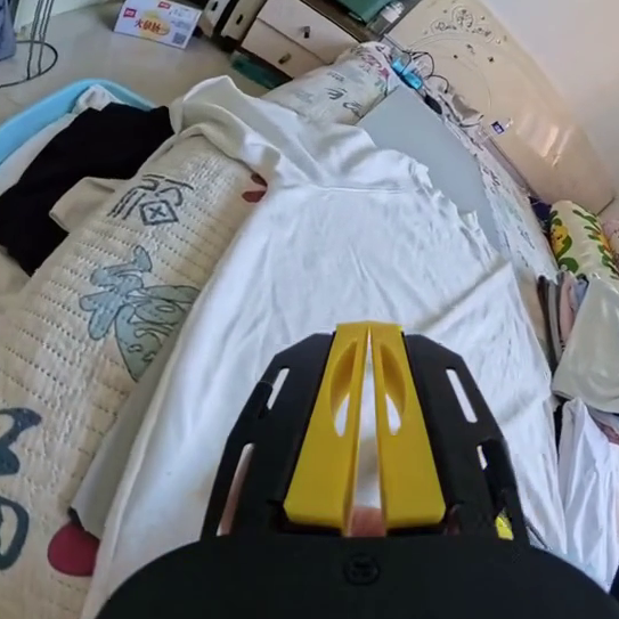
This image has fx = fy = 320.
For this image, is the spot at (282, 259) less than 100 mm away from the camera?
no
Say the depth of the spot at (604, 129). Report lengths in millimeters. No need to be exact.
about 1243 mm
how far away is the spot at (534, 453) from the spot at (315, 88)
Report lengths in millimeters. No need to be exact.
about 737 mm
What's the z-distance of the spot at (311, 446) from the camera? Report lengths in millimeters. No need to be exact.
about 75 mm
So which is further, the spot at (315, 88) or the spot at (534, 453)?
the spot at (315, 88)
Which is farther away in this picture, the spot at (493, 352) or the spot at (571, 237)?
the spot at (571, 237)
